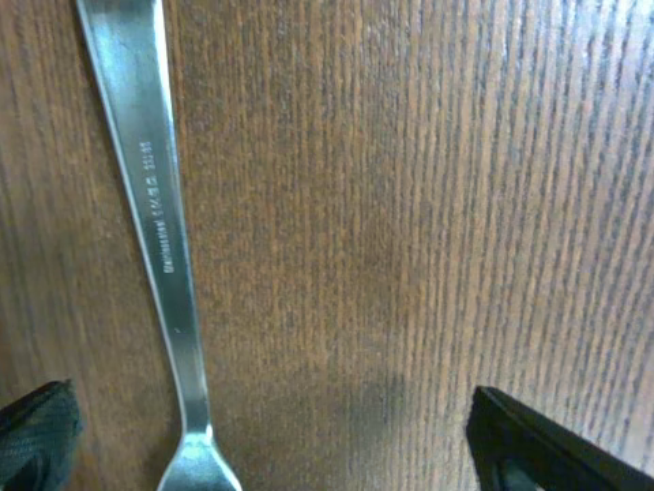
Q: Looking at the image, is the thin metal utensil located at (123, 25) situated on the gripper's left or right?
A: left
Q: So how far away from us is the thin metal utensil located at (123, 25) in this picture? [cm] Digits only.
A: 9.6
Q: How far above or below the gripper's pointing line does the thin metal utensil located at (123, 25) sit in the in-hand camera? [cm] Digits only. Count up as positive.
A: +7.5
